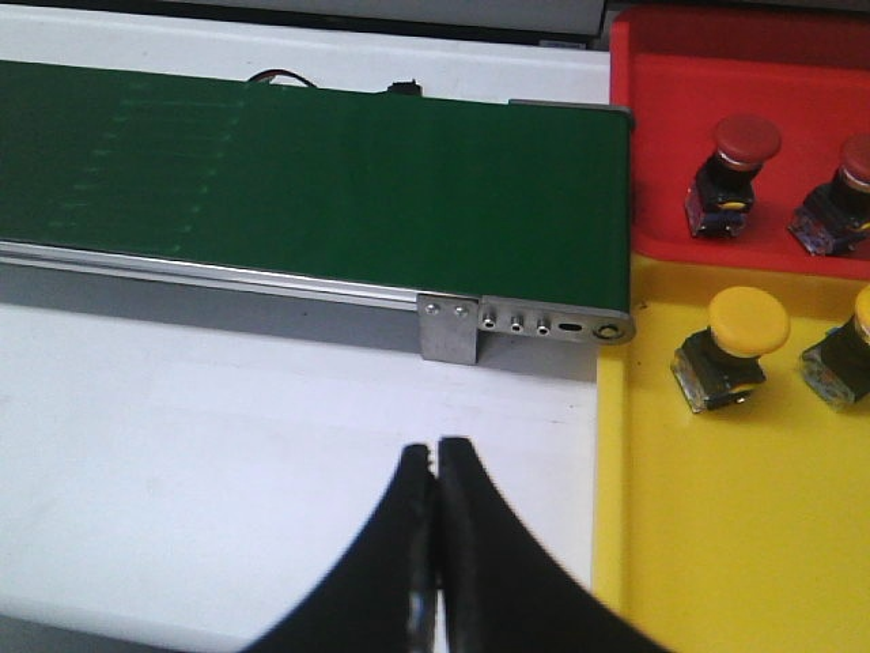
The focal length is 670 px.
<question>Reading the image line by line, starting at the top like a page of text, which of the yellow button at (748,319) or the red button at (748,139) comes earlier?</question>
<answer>the red button</answer>
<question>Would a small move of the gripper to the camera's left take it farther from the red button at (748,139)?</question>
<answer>yes</answer>
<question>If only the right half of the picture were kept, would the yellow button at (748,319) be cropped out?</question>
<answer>no</answer>
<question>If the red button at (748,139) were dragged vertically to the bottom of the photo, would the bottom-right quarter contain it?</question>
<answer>yes</answer>
